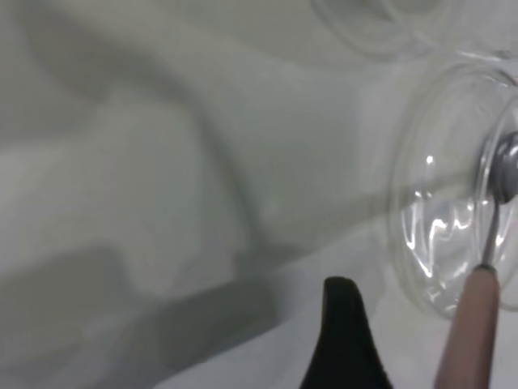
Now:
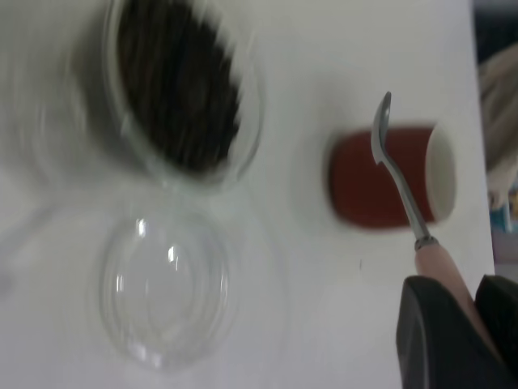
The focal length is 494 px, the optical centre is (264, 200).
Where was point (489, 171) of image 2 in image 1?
out of view
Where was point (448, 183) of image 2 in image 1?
out of view
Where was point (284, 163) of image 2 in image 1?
out of view
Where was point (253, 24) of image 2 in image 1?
out of view
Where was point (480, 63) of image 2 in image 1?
out of view
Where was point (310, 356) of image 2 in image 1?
out of view
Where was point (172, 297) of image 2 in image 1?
[457, 211]
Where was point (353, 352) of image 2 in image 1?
out of view
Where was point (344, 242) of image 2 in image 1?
out of view
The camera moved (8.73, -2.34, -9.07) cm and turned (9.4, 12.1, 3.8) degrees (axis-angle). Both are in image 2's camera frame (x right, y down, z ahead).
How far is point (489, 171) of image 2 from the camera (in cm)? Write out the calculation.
Match in image 1: out of view, so can't triangulate
Estimated depth ≈ 109.5 cm
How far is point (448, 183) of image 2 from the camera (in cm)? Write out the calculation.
Match in image 1: out of view, so can't triangulate
Estimated depth ≈ 43.3 cm
